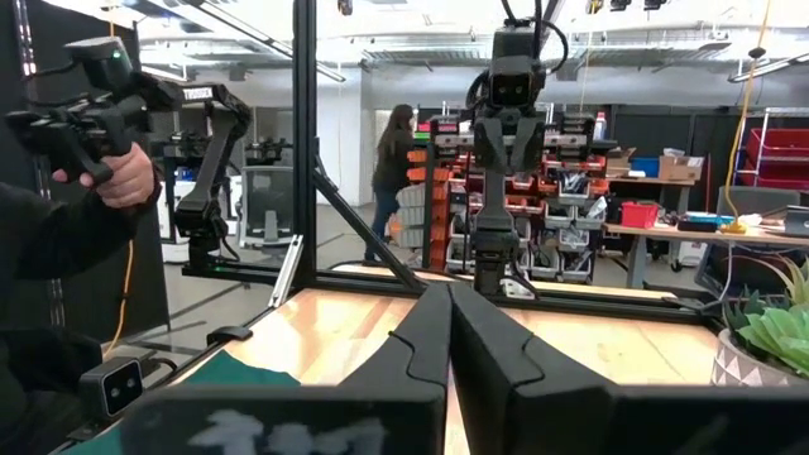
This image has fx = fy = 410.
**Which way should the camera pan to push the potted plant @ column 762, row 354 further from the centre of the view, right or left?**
Left

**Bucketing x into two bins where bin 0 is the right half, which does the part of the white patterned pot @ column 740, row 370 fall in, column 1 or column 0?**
Column 0

